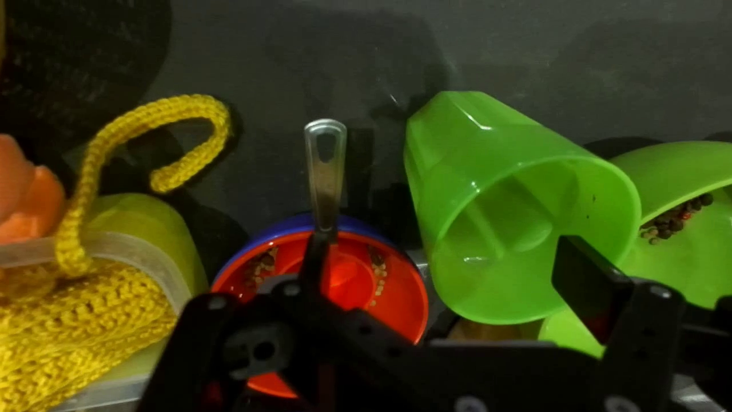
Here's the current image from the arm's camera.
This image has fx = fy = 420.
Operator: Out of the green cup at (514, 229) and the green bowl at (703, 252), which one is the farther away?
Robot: green bowl
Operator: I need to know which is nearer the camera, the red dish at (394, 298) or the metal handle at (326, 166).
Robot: metal handle
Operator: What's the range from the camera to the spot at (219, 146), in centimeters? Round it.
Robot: 24
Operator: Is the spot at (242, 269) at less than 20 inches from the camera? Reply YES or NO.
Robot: YES
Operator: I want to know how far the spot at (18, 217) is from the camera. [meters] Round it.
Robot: 0.18
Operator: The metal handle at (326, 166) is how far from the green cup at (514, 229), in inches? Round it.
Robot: 4
